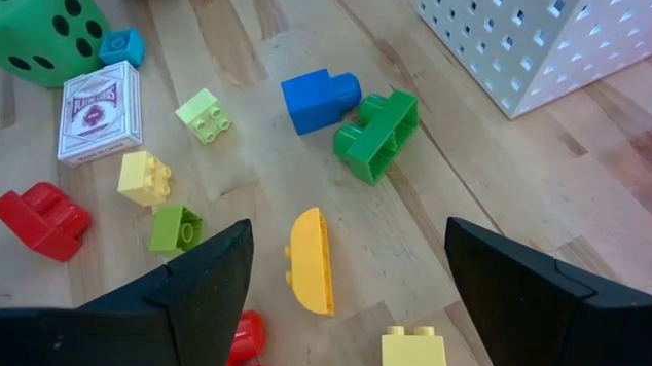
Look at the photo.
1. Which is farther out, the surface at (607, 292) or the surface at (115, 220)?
Between the surface at (607, 292) and the surface at (115, 220), the greater distance from the camera belongs to the surface at (115, 220).
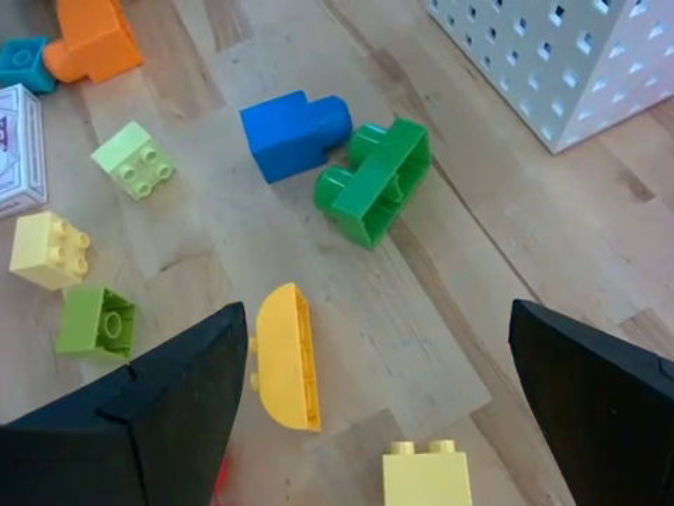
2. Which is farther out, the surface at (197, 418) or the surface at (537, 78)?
Between the surface at (197, 418) and the surface at (537, 78), the greater distance from the camera belongs to the surface at (537, 78).
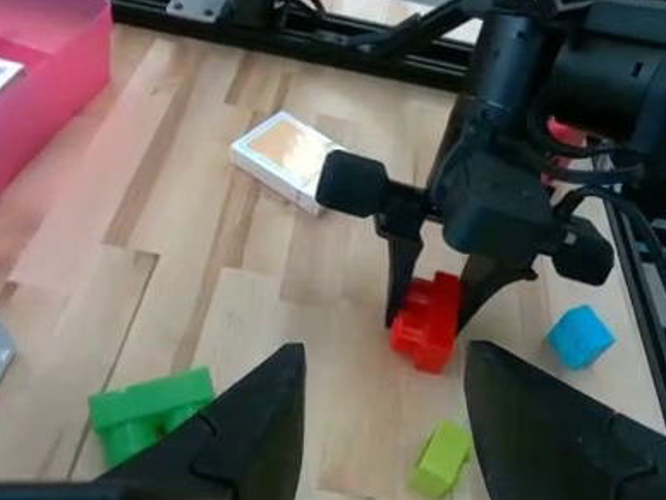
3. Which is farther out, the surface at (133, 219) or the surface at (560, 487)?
Between the surface at (133, 219) and the surface at (560, 487), the greater distance from the camera belongs to the surface at (133, 219).
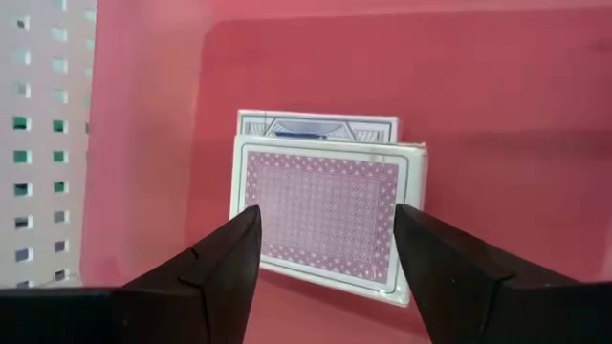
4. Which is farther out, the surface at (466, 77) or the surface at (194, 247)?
Between the surface at (466, 77) and the surface at (194, 247), the greater distance from the camera belongs to the surface at (466, 77).
